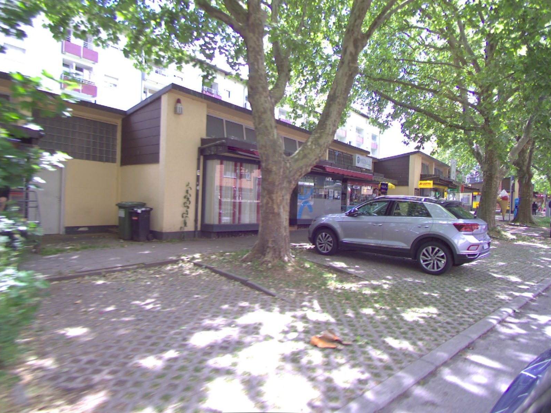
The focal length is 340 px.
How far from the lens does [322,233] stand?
353 inches

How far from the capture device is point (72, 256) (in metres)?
6.87

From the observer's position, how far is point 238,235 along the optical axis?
36.7 feet

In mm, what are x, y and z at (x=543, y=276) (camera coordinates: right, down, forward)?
(5564, 1395, 7438)

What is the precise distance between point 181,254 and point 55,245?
3.61 metres

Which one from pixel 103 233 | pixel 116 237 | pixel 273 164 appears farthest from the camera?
pixel 103 233

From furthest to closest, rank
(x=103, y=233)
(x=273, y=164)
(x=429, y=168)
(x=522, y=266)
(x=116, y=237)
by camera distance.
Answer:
1. (x=429, y=168)
2. (x=103, y=233)
3. (x=116, y=237)
4. (x=522, y=266)
5. (x=273, y=164)

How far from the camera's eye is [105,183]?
35.6 ft

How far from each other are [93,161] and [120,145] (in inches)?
38.5

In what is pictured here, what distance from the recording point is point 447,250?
7011 mm

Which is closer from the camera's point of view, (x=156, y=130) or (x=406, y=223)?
(x=406, y=223)

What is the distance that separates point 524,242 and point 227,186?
11176 millimetres

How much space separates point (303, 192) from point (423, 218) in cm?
699

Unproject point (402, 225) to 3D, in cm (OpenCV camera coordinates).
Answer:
(275, 40, 763)

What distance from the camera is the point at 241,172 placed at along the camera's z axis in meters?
11.0

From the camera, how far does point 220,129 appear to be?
37.3 ft

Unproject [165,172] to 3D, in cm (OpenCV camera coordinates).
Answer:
(-310, -93, 949)

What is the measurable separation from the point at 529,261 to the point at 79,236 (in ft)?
40.3

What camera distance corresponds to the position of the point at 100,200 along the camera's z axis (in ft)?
35.2

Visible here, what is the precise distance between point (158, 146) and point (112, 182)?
8.46 ft

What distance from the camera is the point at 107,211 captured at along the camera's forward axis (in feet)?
35.9

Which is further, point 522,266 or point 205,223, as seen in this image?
point 205,223
